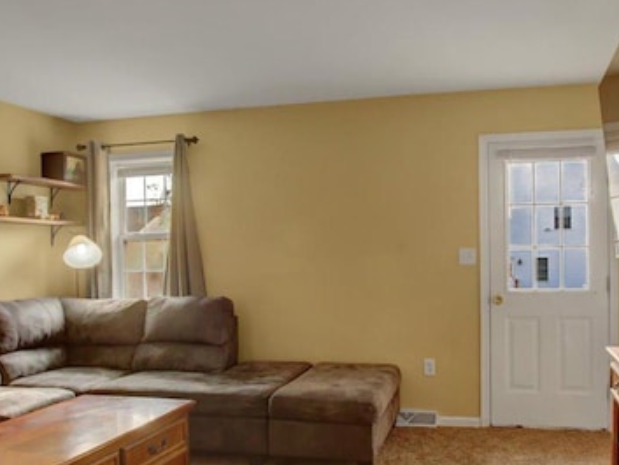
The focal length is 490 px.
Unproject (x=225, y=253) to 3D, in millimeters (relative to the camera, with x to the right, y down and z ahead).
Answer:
(-638, 182, 4037)

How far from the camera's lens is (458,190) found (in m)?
3.40

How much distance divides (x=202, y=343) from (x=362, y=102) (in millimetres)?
2111

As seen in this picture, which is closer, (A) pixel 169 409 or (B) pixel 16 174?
(A) pixel 169 409

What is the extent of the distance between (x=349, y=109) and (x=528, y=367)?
229 cm

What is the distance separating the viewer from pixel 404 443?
10.0 feet

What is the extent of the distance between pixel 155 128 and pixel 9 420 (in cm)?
245

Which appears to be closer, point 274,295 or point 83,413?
point 83,413

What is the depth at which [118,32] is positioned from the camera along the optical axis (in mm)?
2831

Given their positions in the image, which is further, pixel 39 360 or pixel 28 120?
pixel 28 120

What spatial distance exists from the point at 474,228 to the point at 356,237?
2.85ft

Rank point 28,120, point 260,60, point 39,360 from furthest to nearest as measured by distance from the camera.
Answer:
point 28,120, point 39,360, point 260,60

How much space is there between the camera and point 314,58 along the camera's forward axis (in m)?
3.02

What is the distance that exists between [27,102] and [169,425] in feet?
9.40

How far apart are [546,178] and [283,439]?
245 centimetres

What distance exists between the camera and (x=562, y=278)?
10.4ft

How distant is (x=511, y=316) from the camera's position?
10.6 ft

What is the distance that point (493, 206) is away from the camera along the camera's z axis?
332 cm

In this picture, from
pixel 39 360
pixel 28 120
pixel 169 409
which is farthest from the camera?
pixel 28 120

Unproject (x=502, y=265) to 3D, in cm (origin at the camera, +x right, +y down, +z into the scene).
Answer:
(137, 24, 327)

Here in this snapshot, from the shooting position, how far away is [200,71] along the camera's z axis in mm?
3300

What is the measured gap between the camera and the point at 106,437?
7.21 feet

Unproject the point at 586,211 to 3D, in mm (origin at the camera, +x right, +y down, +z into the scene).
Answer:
(1921, -147, 3131)
